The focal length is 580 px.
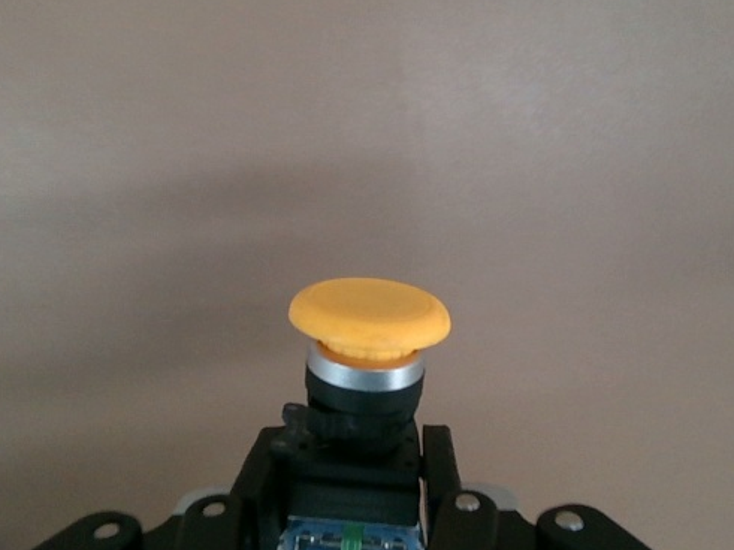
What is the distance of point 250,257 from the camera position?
425 millimetres

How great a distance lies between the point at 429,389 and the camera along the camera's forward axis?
1.461ft

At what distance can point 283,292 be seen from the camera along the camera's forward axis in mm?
430

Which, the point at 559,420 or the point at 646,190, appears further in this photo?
the point at 559,420

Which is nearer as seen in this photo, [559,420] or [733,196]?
[733,196]

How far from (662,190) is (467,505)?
363mm

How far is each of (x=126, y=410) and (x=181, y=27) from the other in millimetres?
286

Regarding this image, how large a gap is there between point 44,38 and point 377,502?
40.1cm

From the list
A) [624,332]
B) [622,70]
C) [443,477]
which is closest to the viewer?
[443,477]

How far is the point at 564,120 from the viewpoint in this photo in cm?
39.5

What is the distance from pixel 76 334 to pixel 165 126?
170 millimetres

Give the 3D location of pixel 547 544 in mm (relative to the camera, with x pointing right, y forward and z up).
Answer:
(33, 106, -49)

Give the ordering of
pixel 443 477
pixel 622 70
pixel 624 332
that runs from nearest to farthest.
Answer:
1. pixel 443 477
2. pixel 622 70
3. pixel 624 332

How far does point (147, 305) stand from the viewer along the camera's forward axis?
1.429ft

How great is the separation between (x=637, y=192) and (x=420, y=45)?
0.19 metres

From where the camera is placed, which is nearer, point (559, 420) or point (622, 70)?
point (622, 70)

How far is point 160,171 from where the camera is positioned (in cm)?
41.1

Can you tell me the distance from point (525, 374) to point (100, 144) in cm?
35.2

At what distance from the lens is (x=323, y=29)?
1.263 feet

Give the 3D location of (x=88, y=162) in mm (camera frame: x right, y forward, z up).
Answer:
(-196, 411, 80)

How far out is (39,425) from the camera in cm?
46.1

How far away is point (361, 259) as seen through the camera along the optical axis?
0.42m

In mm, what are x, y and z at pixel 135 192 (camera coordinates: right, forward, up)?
(-164, 415, 59)
